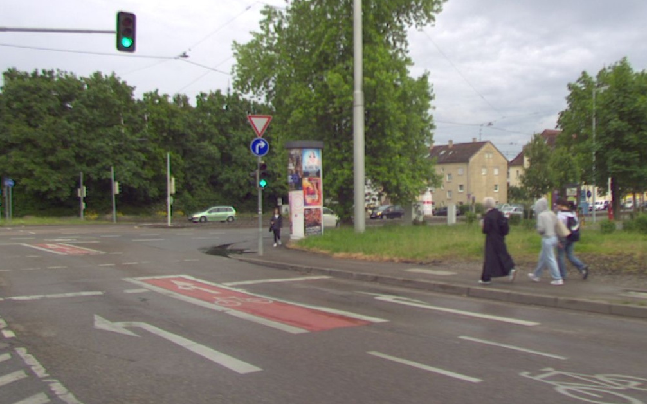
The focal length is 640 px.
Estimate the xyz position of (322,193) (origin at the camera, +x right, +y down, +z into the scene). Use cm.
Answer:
(-1, -32, 2635)

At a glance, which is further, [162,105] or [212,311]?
[162,105]

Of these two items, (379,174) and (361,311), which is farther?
(379,174)

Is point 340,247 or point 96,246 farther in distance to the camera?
point 96,246

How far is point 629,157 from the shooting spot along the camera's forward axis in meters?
23.5

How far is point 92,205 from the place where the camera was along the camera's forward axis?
61150 millimetres

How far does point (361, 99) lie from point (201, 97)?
4663cm

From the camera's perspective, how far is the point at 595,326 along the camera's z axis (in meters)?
8.69

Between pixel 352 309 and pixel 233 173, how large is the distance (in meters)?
60.2

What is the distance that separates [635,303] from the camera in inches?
357

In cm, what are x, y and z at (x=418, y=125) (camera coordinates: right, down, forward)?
(430, -335, 2885)

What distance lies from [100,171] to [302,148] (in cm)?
3802

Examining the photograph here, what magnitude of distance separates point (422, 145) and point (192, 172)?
40.4m

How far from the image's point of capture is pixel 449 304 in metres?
10.7

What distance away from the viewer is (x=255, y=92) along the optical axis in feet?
108

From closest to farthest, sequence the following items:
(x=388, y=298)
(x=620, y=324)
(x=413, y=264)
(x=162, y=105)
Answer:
(x=620, y=324)
(x=388, y=298)
(x=413, y=264)
(x=162, y=105)

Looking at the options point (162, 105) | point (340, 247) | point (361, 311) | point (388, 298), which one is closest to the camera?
point (361, 311)

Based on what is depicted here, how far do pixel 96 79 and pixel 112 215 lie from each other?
55.3ft

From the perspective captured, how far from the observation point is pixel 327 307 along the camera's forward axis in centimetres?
1066

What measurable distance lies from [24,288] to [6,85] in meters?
53.4

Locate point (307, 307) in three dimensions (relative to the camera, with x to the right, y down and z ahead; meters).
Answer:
(-0.25, 1.68, 10.48)

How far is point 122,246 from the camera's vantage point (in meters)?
28.0

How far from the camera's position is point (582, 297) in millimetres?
9967
